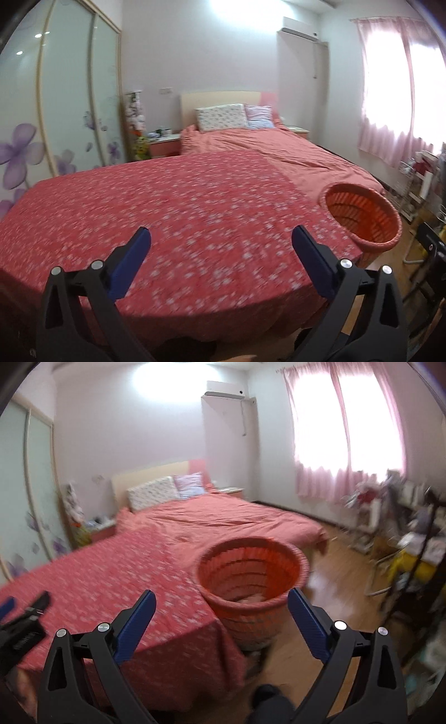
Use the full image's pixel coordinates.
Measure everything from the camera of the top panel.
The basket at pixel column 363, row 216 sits 41.9 centimetres from the camera.
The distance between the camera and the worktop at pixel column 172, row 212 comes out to 34.1 centimetres.
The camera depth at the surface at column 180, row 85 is 204.3 centimetres.
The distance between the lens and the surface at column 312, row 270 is 7.9 centimetres.
